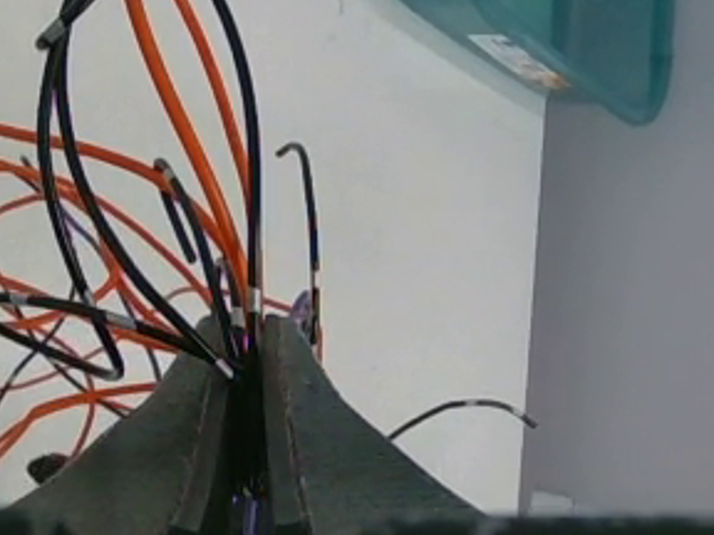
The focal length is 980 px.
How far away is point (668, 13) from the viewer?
2.884 ft

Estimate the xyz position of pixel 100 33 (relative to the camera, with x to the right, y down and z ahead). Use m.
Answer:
(-0.128, -0.117, 0.471)

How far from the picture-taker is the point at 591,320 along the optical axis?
2.977 ft

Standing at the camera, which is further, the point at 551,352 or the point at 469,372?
the point at 551,352

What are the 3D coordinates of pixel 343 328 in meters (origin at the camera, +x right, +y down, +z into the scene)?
(-0.010, 0.039, 0.636)

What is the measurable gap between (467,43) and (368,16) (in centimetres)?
10.1

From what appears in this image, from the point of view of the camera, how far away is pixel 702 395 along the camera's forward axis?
84.2 centimetres

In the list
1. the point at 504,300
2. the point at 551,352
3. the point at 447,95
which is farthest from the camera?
the point at 551,352

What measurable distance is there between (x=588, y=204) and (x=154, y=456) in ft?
2.839

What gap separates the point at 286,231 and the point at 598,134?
0.438m

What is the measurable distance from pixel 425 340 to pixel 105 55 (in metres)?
0.336

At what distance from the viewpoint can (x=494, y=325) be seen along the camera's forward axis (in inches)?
31.23

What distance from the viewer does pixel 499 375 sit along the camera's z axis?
80.2 centimetres

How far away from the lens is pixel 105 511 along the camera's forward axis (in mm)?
76

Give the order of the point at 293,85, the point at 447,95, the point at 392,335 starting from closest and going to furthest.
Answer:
1. the point at 293,85
2. the point at 392,335
3. the point at 447,95

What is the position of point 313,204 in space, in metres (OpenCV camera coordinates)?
(-0.028, -0.040, 0.609)

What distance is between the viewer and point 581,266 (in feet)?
3.017

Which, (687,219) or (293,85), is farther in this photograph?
(687,219)

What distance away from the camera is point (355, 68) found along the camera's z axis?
64.0 cm

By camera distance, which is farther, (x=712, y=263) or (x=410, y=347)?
(x=712, y=263)

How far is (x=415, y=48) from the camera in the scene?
2.285ft

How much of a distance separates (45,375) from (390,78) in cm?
33.3

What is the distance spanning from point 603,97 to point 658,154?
0.401 ft
